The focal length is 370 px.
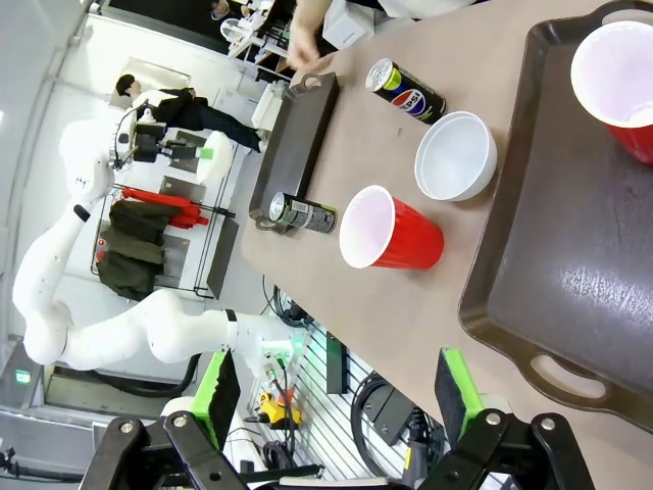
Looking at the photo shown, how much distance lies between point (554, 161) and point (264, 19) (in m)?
2.967

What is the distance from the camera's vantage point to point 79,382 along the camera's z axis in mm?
3547

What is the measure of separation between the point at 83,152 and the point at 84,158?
0.048 feet

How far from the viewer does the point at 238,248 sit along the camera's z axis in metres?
4.042

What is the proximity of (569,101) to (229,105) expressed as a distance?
13.761ft

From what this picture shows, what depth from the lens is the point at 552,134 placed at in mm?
342

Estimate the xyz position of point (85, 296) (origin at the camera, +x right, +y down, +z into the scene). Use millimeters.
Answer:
(-2911, 524, 3767)

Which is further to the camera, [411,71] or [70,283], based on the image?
[70,283]

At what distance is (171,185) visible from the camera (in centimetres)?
394.6

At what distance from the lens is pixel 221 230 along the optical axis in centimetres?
433.3

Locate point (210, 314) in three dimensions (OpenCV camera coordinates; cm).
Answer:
(-31.0, 16.4, 93.8)

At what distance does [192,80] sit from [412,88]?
401.1cm

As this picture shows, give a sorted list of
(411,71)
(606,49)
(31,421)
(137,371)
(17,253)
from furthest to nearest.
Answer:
(137,371) → (17,253) → (31,421) → (411,71) → (606,49)

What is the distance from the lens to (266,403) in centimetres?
93.1

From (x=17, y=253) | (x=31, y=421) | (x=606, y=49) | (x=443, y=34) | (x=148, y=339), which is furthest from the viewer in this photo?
(x=17, y=253)

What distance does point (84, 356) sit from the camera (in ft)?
2.557

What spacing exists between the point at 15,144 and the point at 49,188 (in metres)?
0.688

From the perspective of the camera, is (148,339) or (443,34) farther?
(148,339)

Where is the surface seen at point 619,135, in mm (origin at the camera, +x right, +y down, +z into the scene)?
(223, -90, 210)

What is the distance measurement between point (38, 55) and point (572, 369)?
14.245ft

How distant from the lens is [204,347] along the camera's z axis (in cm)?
90.4

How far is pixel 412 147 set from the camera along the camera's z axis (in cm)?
54.1

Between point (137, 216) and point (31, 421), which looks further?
point (137, 216)
